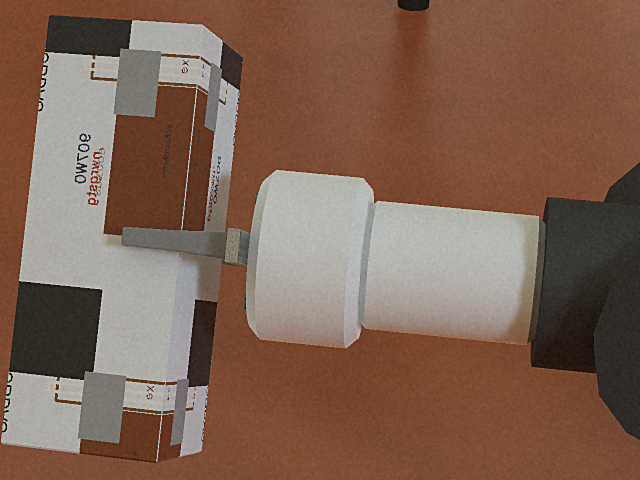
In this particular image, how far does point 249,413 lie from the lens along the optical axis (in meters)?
0.80

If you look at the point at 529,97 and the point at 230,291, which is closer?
the point at 230,291

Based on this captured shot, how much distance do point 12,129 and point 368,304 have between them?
1.744ft

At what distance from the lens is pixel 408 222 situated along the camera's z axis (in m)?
0.63

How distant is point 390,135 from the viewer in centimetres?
109.9

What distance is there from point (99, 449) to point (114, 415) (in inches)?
0.60

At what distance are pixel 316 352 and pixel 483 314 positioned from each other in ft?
0.80

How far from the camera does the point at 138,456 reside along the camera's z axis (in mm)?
615

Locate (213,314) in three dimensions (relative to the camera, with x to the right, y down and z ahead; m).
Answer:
(-0.048, 0.033, 0.680)

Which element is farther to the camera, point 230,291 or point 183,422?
point 230,291

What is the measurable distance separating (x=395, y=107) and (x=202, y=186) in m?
0.52

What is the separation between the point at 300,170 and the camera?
3.432 feet

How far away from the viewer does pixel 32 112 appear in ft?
3.65

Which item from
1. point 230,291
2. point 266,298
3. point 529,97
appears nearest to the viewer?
point 266,298

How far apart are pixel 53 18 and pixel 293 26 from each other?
65.2cm

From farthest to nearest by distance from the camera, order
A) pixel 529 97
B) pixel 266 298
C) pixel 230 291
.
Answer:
1. pixel 529 97
2. pixel 230 291
3. pixel 266 298

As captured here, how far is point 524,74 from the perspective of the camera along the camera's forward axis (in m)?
1.20

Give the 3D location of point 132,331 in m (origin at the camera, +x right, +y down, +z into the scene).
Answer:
(-0.077, 0.037, 0.620)

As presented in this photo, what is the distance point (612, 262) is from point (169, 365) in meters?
0.18

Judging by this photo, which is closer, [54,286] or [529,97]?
[54,286]

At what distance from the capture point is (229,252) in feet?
1.96

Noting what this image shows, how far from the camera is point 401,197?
1.02 metres

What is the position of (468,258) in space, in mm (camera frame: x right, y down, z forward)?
(61, 8, 617)
